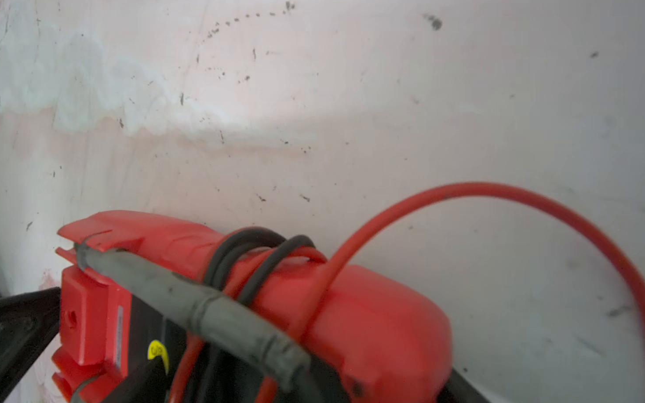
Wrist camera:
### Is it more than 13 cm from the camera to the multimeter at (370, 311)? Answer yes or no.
No

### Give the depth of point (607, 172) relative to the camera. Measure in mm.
About 95 mm.

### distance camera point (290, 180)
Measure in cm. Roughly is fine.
Somewhere near 13 cm.

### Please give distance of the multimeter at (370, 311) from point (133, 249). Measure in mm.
approx 85 mm

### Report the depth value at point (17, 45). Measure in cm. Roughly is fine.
I'd say 25 cm.

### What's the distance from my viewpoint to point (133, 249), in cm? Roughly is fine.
It's about 10 cm away.

